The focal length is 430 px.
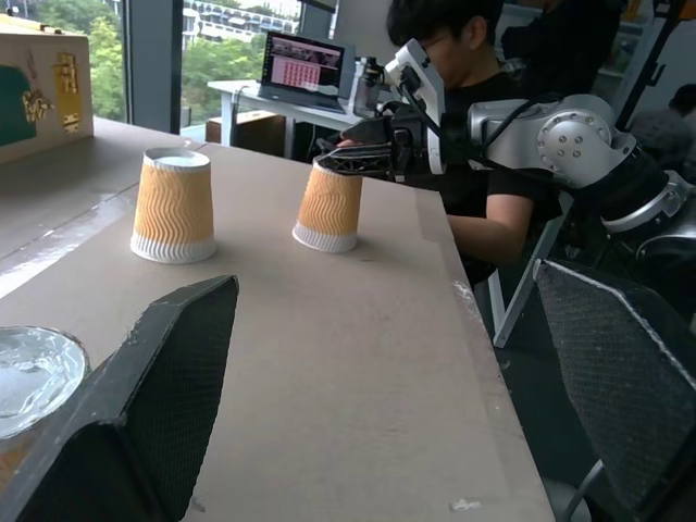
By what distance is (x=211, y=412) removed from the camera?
84 millimetres

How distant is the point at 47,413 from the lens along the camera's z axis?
0.422ft

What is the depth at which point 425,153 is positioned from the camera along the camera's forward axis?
373 mm

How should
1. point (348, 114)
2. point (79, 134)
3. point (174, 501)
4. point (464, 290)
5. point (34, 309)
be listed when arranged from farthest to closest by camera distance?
point (348, 114) → point (79, 134) → point (464, 290) → point (34, 309) → point (174, 501)

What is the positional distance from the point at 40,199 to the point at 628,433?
50.0 centimetres

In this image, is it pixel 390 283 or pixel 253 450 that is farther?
pixel 390 283

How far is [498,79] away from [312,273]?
29.18 inches

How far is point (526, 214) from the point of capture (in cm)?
85.9

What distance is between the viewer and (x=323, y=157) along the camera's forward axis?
16.07 inches

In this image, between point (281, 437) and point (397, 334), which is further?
point (397, 334)

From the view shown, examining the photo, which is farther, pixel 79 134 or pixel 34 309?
pixel 79 134

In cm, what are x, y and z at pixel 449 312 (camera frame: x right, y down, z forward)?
(9.1, 4.5, 38.8)

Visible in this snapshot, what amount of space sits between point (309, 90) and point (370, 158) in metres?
1.257

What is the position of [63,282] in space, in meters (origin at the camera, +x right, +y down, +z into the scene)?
(-0.211, 0.014, 0.315)

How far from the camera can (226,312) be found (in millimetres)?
96

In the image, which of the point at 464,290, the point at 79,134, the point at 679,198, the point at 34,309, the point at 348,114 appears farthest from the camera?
the point at 348,114

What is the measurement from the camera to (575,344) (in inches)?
3.35

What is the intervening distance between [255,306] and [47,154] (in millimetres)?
375

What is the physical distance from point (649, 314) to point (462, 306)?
0.341 m

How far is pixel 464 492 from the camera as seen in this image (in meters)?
0.227

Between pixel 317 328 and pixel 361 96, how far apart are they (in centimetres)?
124.1

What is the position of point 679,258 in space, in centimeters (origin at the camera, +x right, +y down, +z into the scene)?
(26.2, -0.4, 33.7)

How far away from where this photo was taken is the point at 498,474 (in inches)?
9.53
